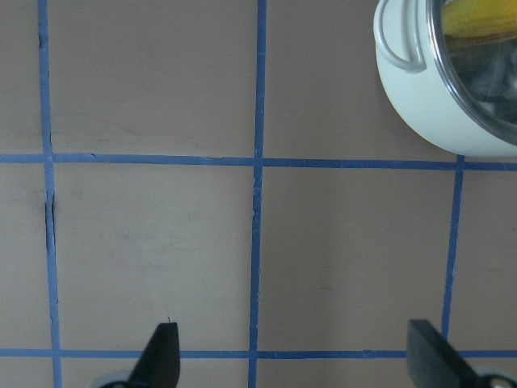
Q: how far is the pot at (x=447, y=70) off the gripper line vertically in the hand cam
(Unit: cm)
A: Up 14.2 cm.
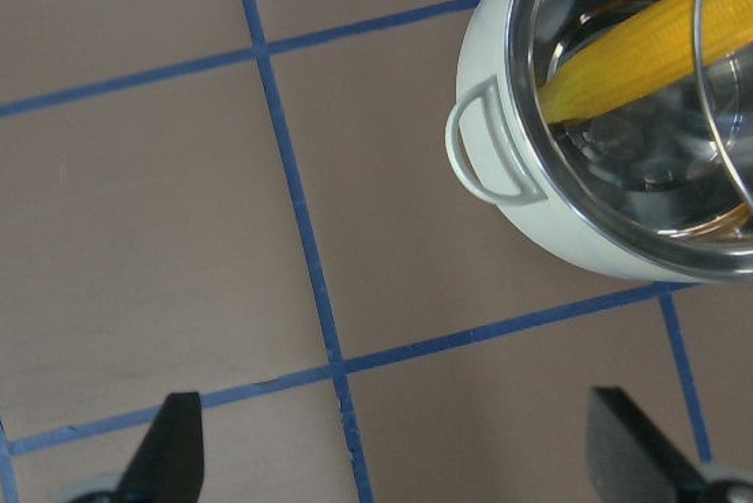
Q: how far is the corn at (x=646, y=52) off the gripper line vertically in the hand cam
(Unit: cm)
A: Up 10.8 cm.
